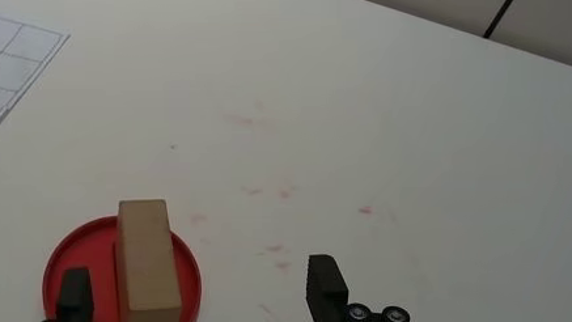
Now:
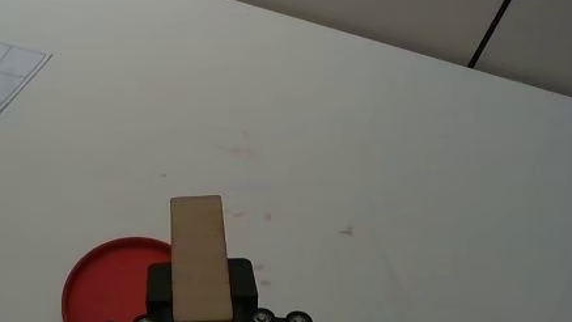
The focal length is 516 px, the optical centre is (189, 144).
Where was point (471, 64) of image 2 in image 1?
[488, 34]
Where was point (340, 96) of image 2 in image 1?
[355, 65]
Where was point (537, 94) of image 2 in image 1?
[555, 67]
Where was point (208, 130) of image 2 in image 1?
[218, 99]
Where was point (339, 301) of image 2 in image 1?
[361, 285]
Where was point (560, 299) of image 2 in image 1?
out of view
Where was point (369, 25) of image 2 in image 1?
out of view
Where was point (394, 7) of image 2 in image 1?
out of view
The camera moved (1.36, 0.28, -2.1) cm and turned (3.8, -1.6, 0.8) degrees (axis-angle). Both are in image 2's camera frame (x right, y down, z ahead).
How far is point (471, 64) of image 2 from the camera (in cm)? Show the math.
In image 1: (488, 34)
Lens distortion: small
Corrected for the turn = (488, 34) rotated by (-3.8, 1.6, -0.8) degrees = (502, 64)
Shift in x = 502 - 471 = 31 px
Pixels from centre = 502 - 189 = 313 px
Depth = (focal length · move right - pixels from centre · move ahead) / shift = (516 · 1.36 - 313 · (-2.1)) / 31 = (701.76 - (-657.3)) / 31 = 1359.06 / 31 = 43.8 cm
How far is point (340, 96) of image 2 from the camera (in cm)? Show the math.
In image 1: (355, 65)
Lens distortion: small
Corrected for the turn = (355, 65) rotated by (-3.8, 1.6, -0.8) degrees = (369, 97)
Shift in x = 369 - 340 = 29 px
Pixels from centre = 369 - 189 = 180 px
Depth = (focal length · move right - pixels from centre · move ahead) / shift = (516 · 1.36 - 180 · (-2.1)) / 29 = (701.76 - (-378)) / 29 = 1079.76 / 29 = 37.2 cm
